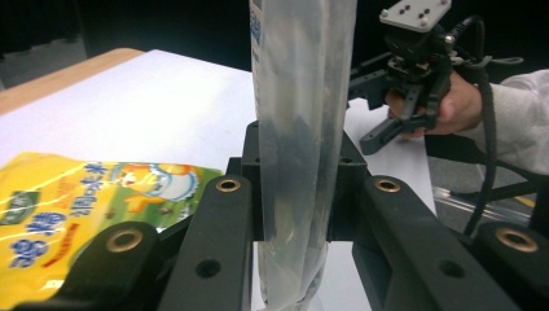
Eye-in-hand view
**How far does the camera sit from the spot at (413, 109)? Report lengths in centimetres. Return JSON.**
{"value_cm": 27.5}

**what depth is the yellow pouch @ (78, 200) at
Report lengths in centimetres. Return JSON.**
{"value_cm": 23.3}

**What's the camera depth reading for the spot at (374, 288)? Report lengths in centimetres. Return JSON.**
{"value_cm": 7.0}

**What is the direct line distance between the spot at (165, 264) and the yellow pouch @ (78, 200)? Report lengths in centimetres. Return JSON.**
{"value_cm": 21.8}

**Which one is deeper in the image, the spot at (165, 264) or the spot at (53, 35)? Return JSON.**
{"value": "spot at (53, 35)"}

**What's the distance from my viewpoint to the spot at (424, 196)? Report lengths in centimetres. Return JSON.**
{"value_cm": 31.4}

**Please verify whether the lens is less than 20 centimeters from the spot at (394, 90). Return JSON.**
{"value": false}

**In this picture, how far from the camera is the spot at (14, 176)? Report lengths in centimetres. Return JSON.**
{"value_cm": 24.2}

